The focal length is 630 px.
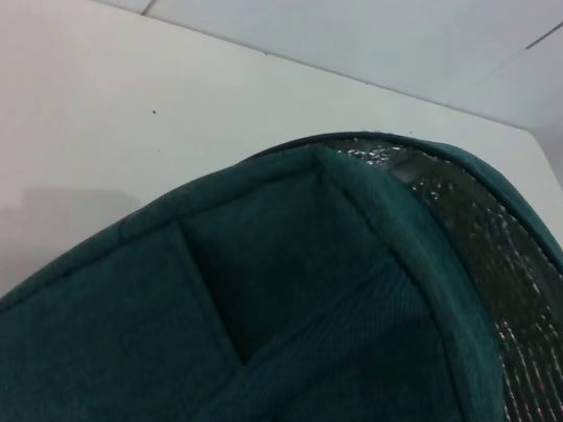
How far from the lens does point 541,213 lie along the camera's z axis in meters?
0.75

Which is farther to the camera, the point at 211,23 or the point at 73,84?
the point at 211,23

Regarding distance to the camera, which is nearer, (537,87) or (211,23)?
(211,23)

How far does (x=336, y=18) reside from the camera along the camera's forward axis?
494 millimetres

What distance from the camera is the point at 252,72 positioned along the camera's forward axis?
0.49 m

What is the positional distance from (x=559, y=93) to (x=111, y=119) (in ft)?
1.90

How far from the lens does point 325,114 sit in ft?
1.75

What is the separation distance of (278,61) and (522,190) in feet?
1.23

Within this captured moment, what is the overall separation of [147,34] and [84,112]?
92 millimetres

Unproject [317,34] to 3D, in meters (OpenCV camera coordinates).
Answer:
(0.028, -0.139, 0.506)

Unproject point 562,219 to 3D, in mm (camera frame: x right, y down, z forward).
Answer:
(349, 11, 790)

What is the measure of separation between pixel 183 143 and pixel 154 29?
0.286ft

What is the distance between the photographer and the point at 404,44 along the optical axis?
0.56m

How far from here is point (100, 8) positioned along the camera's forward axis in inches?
16.12

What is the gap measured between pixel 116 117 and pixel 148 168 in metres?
0.04

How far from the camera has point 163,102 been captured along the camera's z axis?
41.0 cm

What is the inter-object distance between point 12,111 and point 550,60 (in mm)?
547

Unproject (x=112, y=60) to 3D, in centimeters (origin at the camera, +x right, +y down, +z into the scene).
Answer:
(-10.4, -9.3, 39.7)

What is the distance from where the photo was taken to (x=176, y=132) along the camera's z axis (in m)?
0.41

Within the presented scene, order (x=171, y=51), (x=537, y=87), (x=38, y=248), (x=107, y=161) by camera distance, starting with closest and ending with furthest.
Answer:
1. (x=38, y=248)
2. (x=107, y=161)
3. (x=171, y=51)
4. (x=537, y=87)

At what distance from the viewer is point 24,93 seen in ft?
1.12

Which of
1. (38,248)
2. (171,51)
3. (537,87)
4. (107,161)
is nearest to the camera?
(38,248)

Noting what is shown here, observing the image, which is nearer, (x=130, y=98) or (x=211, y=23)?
(x=130, y=98)
